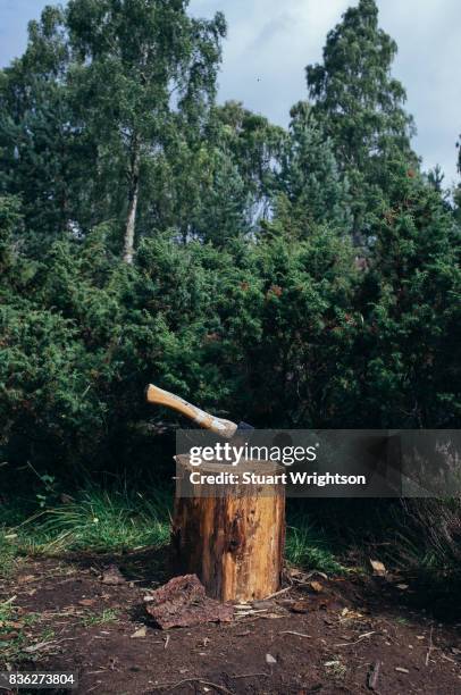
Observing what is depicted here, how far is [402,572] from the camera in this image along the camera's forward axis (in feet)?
14.8

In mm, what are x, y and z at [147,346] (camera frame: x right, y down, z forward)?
(-674, -5, 5918)

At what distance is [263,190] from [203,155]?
3.63m

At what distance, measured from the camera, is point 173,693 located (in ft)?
9.80

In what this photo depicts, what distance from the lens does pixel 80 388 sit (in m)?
6.00

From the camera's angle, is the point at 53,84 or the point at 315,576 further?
the point at 53,84

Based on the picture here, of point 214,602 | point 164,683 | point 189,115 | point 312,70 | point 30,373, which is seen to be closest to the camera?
point 164,683

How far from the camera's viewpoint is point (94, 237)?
816 cm

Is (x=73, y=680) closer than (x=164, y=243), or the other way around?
(x=73, y=680)

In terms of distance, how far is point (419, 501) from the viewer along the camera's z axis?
4723 millimetres

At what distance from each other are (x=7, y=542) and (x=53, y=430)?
1.09 m

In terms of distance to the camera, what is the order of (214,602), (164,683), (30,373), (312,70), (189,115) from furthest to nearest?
(312,70), (189,115), (30,373), (214,602), (164,683)

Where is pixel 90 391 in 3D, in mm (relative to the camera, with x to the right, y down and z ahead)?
(-1143, 356, 5973)

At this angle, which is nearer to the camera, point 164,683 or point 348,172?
point 164,683

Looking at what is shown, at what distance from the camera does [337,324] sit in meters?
5.31

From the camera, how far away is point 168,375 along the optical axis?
542 centimetres

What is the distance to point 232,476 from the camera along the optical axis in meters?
4.06

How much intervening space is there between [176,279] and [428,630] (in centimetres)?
346

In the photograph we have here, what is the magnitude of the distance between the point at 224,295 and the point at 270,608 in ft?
8.43

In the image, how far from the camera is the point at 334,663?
3.29 m

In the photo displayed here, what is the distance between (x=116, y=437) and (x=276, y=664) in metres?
3.11

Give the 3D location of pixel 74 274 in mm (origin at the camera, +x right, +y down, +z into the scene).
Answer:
(-1542, -724, 7242)

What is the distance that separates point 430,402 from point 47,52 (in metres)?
32.5
